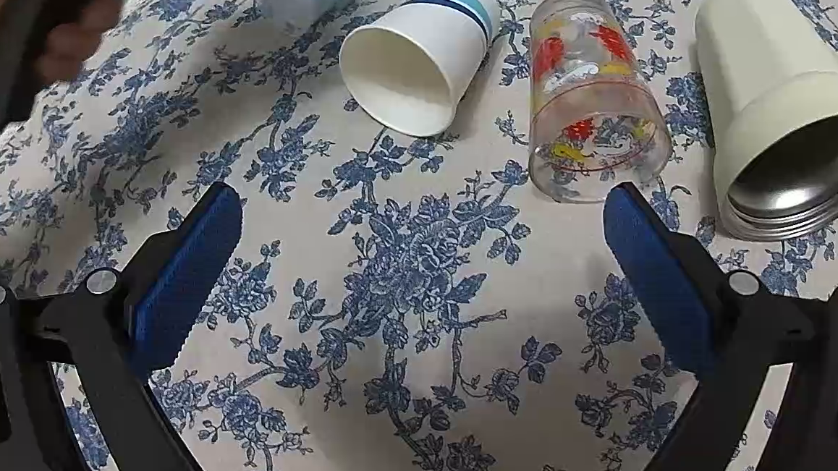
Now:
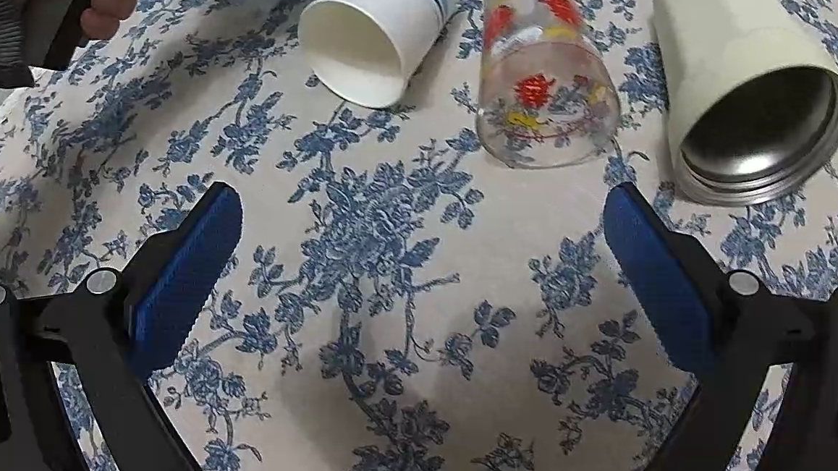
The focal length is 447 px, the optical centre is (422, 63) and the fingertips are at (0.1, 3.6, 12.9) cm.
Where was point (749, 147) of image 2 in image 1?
[787, 183]
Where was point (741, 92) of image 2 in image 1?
[790, 134]
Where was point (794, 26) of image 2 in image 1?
[832, 60]
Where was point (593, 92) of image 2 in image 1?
[639, 126]
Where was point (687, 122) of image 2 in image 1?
[735, 162]
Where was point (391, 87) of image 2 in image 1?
[437, 116]
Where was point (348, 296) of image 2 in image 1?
[394, 332]
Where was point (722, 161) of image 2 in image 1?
[761, 197]
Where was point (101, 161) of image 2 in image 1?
[125, 180]
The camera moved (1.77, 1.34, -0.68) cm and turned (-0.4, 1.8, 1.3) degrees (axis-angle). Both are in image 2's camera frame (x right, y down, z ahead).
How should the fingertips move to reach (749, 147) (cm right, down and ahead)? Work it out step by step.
Same point in image 1: (787, 183)
Lens distortion: too large to triangulate
Depth by eye ≈ 17.8 cm
Right of the camera ≈ 16.5 cm
Down from the camera ≈ 4.2 cm
Offset = (right, down, depth) - fingertips = (16.5, 4.2, 17.8) - (0.1, 3.6, 12.9) = (16.4, 0.6, 4.9) cm
Would closing now pinch that exact spot? no
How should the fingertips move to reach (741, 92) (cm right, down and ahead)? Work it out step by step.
Same point in image 1: (790, 134)
Lens distortion: too large to triangulate
Depth by eye ≈ 18.2 cm
Right of the camera ≈ 16.0 cm
Down from the camera ≈ 1.5 cm
Offset = (right, down, depth) - fingertips = (16.0, 1.5, 18.2) - (0.1, 3.6, 12.9) = (15.9, -2.1, 5.3) cm
Would closing now pinch that exact spot? no
